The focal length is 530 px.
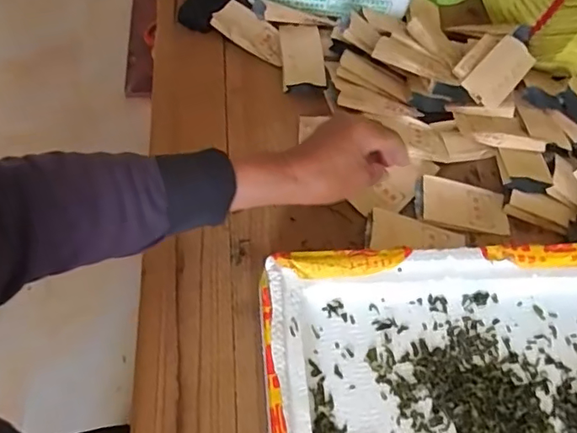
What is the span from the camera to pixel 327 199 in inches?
18.57

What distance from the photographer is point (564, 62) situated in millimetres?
663

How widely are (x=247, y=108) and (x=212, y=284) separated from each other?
0.755 ft

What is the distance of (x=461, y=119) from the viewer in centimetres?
64.5

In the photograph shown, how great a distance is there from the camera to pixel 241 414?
450 millimetres

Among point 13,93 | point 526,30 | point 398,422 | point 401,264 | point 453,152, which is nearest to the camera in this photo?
point 398,422

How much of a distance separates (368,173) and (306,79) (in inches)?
8.36

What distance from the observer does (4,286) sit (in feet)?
1.234

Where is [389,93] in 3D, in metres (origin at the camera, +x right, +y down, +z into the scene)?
(0.124, -0.150, 0.644)

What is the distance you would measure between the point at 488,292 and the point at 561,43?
1.092 feet

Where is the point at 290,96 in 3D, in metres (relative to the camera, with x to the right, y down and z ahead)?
(0.002, -0.148, 0.648)

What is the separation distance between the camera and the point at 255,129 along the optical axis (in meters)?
0.628

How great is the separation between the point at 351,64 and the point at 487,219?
258 millimetres

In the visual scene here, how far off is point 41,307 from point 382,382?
0.779 meters

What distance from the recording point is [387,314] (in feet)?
1.618

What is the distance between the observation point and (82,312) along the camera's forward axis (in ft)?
3.323

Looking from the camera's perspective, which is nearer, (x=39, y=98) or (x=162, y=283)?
(x=162, y=283)

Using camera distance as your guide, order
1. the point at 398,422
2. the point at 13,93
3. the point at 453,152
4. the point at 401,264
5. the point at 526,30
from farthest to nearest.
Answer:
1. the point at 13,93
2. the point at 526,30
3. the point at 453,152
4. the point at 401,264
5. the point at 398,422

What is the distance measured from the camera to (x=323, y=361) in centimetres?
46.1

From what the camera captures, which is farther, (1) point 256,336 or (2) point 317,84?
(2) point 317,84

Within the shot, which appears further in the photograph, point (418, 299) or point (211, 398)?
point (418, 299)

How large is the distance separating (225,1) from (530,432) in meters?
0.602

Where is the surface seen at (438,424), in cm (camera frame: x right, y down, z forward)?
(12.7, 17.6, 44.7)
